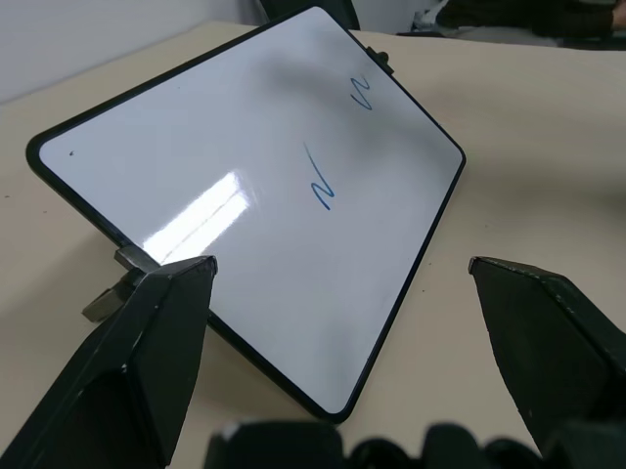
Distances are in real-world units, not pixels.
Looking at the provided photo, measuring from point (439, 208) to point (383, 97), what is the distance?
11.0cm

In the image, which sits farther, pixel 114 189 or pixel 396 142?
pixel 396 142

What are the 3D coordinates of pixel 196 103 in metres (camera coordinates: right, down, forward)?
(-0.070, -0.081, 0.228)

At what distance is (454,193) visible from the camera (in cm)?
33.0

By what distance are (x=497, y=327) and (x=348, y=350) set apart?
13.3 centimetres

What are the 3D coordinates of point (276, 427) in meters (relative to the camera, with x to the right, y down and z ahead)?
(-0.005, 0.025, 0.050)

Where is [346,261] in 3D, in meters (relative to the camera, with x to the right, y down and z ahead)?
(0.021, 0.014, 0.239)

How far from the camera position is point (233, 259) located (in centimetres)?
20.1

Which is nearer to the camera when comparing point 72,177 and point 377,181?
point 72,177

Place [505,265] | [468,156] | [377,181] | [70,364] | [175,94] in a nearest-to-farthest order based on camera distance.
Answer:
[70,364] < [505,265] < [175,94] < [377,181] < [468,156]

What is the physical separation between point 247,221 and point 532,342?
163mm

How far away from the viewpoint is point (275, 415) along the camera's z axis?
0.20 meters

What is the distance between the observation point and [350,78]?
1.044 feet

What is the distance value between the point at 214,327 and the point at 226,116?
0.424 ft

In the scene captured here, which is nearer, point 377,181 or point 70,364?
point 70,364

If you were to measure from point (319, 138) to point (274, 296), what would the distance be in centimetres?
12.4

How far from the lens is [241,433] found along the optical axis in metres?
0.05

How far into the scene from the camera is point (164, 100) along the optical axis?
0.714ft

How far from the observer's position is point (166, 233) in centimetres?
18.9

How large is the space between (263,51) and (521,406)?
273mm

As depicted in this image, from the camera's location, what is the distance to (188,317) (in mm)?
81

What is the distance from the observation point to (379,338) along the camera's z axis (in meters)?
0.23

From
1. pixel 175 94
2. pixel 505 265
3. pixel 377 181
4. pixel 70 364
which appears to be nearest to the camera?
pixel 70 364
